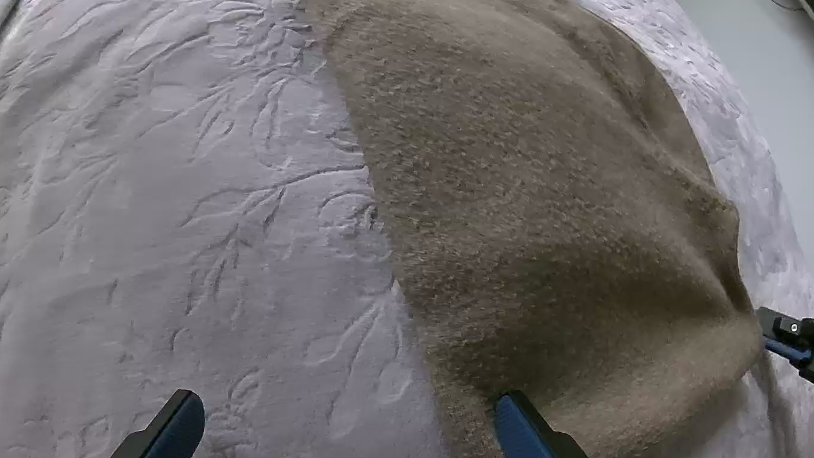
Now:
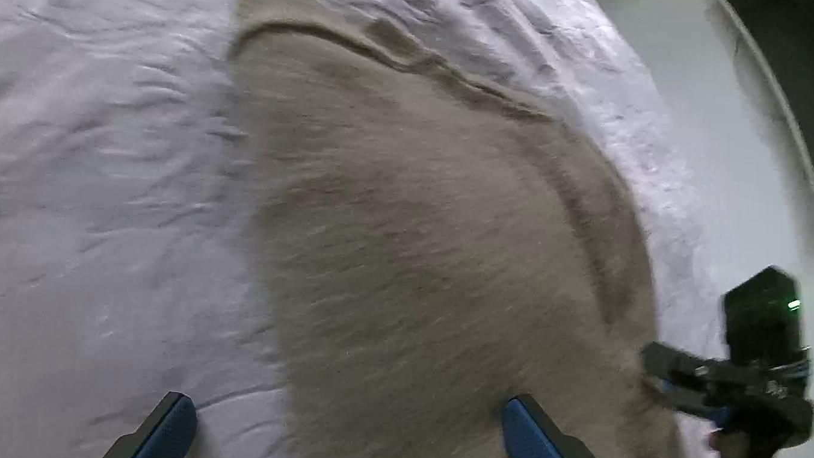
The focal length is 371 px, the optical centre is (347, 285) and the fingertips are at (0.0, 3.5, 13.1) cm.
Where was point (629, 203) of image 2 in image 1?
[640, 53]
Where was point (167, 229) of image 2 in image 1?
[263, 79]
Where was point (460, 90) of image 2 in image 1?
out of view
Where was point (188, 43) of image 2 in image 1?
out of view
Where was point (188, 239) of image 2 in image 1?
[280, 82]
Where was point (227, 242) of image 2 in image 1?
[309, 83]
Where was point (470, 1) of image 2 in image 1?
out of view
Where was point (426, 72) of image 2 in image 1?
out of view
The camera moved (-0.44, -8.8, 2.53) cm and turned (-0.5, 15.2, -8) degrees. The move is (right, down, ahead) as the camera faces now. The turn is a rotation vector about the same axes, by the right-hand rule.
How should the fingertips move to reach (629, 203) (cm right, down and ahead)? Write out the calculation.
Same point in image 1: (640, 53)
Lens distortion: too large to triangulate
Estimated depth ≈ 17.2 cm
Right of the camera ≈ 17.0 cm
Down from the camera ≈ -5.0 cm
Offset = (right, down, depth) − fingertips = (17.0, -5.0, 17.2) − (0.0, 3.5, 13.1) = (17.0, -8.5, 4.1) cm
Between the fingers? no
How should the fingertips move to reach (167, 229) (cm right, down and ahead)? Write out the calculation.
Same point in image 1: (263, 79)
Lens distortion: too large to triangulate
Estimated depth ≈ 11.1 cm
Right of the camera ≈ -5.9 cm
Down from the camera ≈ -1.9 cm
Offset = (right, down, depth) − fingertips = (-5.9, -1.9, 11.1) − (0.0, 3.5, 13.1) = (-5.9, -5.4, -2.0) cm
Between the fingers? no
